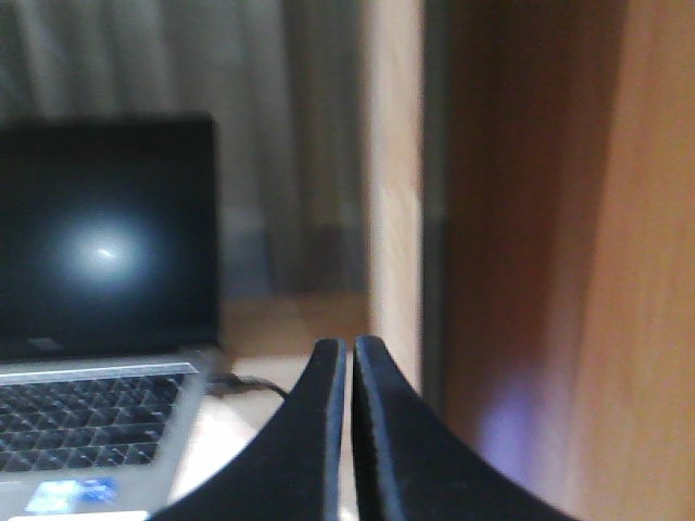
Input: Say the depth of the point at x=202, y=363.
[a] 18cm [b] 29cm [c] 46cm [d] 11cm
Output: c
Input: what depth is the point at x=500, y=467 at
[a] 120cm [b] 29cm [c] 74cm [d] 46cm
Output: d
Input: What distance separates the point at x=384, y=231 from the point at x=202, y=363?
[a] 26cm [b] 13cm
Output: a
